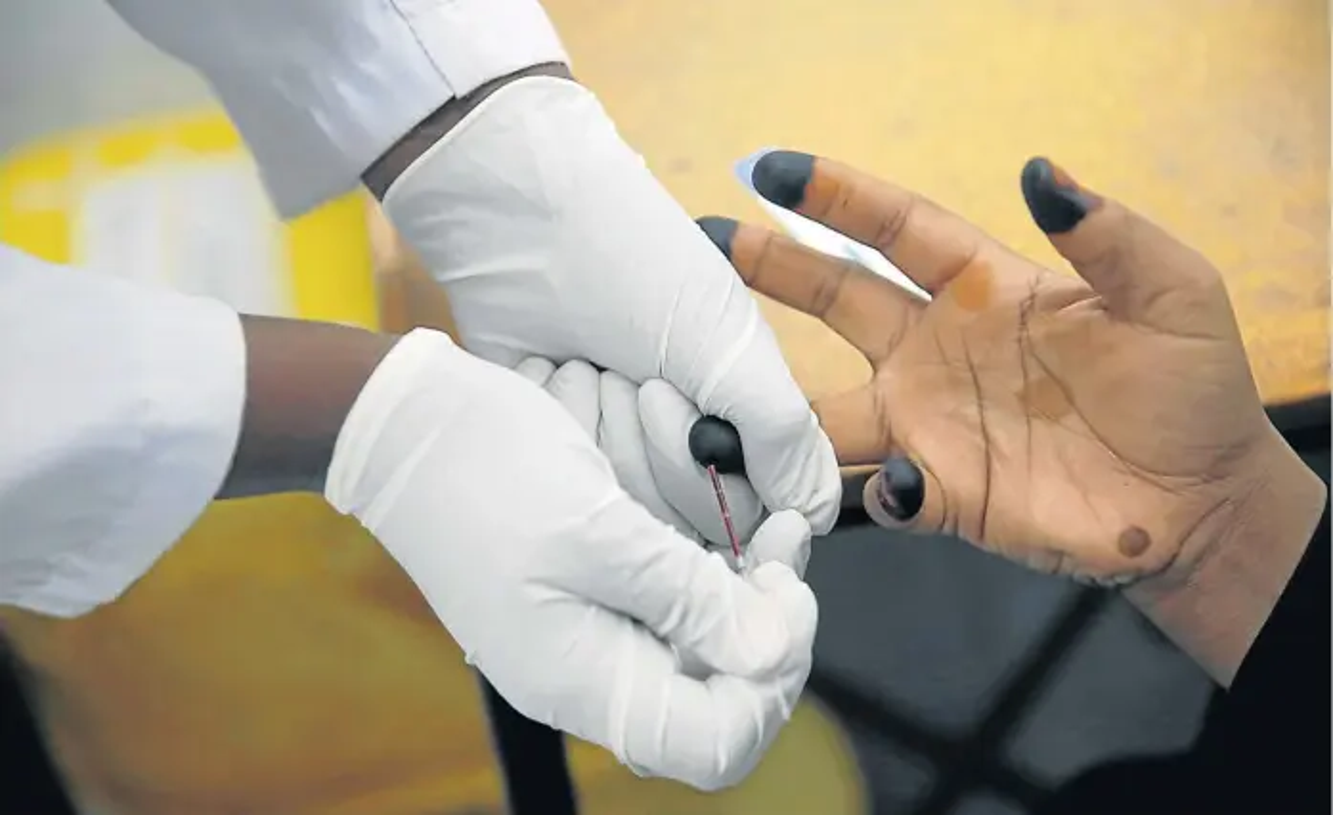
Q1. What is the depth value of the white latex glove @ (570,571)?
A1. 21.5 inches.

